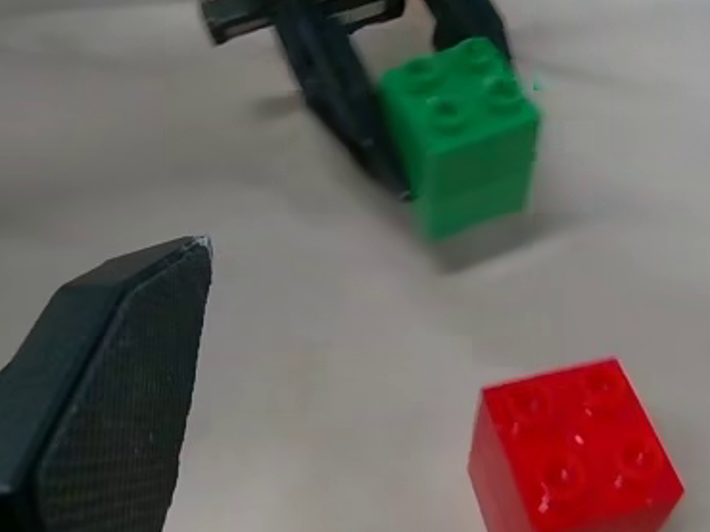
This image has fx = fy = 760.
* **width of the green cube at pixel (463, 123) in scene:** 3.6 centimeters
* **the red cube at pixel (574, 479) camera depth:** 13.5 centimeters
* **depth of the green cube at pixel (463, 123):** 18.8 centimeters
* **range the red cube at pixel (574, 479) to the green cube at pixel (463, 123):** 8.7 centimeters
